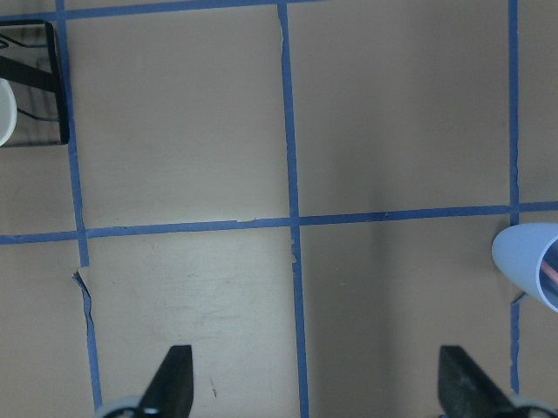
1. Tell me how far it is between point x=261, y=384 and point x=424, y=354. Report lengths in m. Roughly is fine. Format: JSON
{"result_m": 0.19}
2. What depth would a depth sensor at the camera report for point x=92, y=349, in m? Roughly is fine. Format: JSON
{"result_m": 0.47}
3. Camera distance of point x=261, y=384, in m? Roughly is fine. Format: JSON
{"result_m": 0.47}
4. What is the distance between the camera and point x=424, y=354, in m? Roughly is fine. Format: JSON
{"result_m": 0.46}
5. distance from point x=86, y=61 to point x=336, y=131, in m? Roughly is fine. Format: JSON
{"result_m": 0.28}
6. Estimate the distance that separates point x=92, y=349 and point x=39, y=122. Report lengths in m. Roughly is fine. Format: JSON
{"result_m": 0.26}
